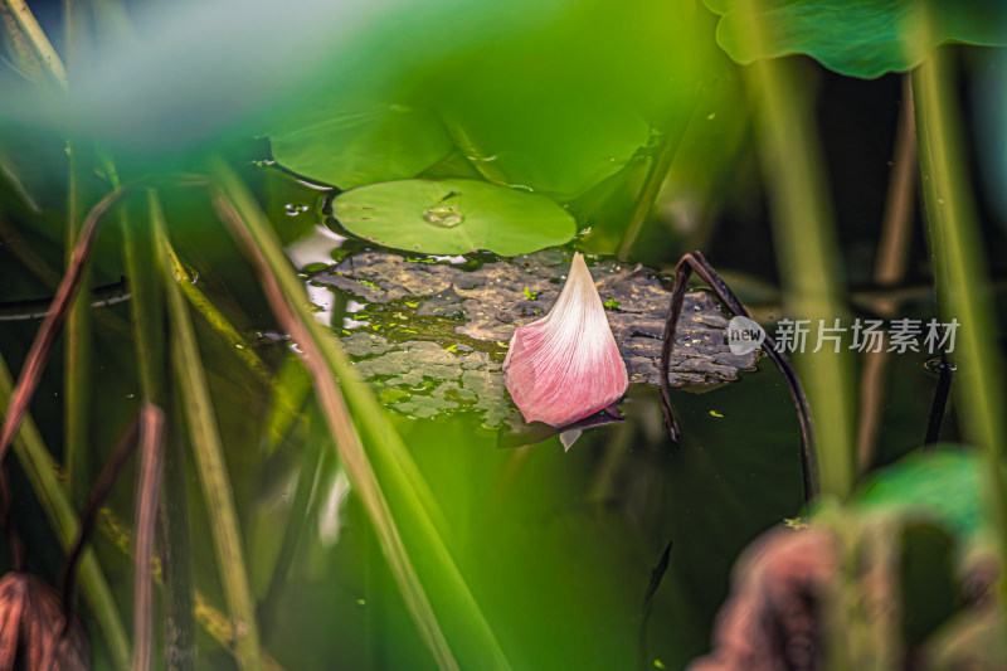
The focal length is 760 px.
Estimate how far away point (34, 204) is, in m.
0.479
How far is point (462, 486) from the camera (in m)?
0.437
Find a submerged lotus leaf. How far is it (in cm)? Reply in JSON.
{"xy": [485, 310], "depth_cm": 47.8}
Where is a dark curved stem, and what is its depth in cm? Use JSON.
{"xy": [767, 345], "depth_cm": 33.1}
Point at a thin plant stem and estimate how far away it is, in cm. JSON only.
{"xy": [888, 275], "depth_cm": 47.6}
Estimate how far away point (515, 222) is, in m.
0.477
